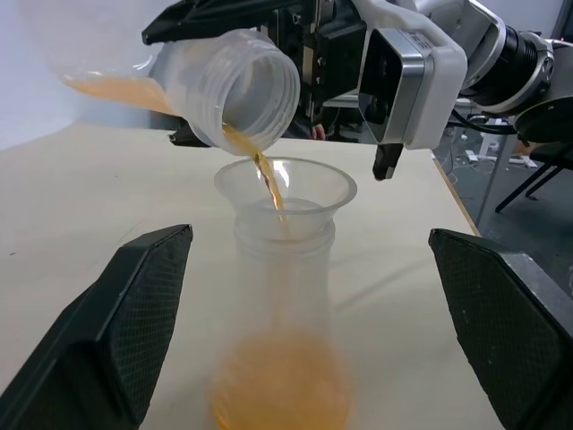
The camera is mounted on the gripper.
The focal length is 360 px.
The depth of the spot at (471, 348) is 7.9 centimetres.
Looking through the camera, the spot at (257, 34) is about 14.8 centimetres away.
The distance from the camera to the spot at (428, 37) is 13.7 centimetres.
